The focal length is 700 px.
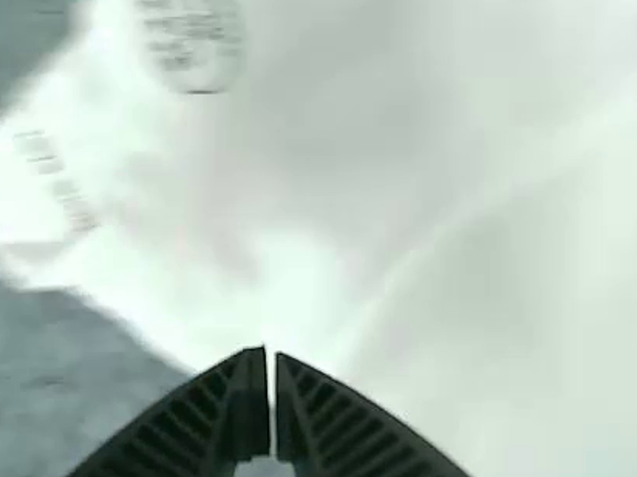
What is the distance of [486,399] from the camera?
0.189 metres

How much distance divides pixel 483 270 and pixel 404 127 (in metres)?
0.043

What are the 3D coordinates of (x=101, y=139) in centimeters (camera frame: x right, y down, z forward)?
(-5.9, -2.7, 18.9)

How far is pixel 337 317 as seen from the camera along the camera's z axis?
18.9cm

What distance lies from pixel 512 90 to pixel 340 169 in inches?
1.88

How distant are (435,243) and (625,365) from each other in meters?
0.059

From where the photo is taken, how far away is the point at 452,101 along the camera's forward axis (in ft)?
0.592

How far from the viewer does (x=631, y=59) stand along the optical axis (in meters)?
0.176

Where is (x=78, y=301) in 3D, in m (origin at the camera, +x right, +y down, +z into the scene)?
(-0.068, 0.018, 0.195)

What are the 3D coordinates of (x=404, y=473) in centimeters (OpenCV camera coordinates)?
(1.2, 3.3, 9.7)

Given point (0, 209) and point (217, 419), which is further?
point (0, 209)

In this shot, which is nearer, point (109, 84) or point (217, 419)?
point (217, 419)

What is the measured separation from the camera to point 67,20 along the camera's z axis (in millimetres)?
187

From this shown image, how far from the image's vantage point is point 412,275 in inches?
7.34

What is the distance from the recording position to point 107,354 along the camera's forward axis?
0.196 meters

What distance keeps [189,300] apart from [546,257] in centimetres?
9.6

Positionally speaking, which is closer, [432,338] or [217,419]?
[217,419]

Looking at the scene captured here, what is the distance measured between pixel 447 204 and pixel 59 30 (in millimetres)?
113

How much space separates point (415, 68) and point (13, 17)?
10.8cm

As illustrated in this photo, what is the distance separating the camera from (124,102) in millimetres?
188

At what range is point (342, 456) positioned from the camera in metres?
0.102
